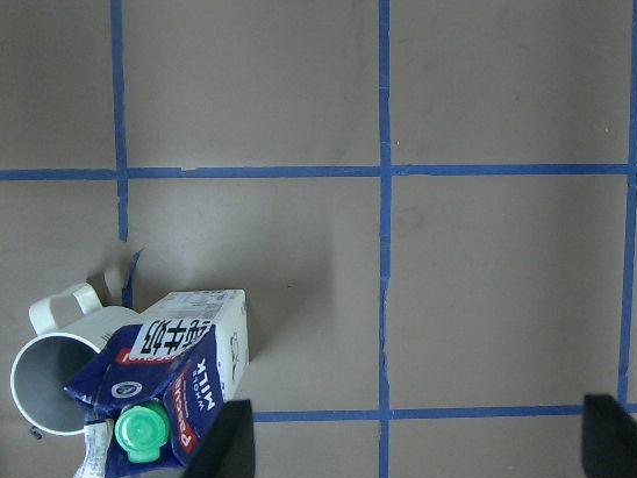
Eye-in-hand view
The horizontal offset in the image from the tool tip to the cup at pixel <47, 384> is 0.29 meters to the left.
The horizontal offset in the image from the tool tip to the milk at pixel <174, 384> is 0.14 meters to the left.
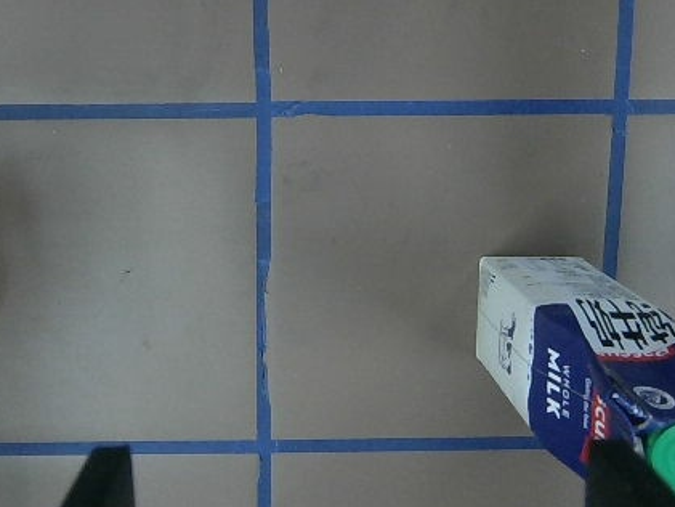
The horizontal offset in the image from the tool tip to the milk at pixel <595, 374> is 0.13 meters to the right.
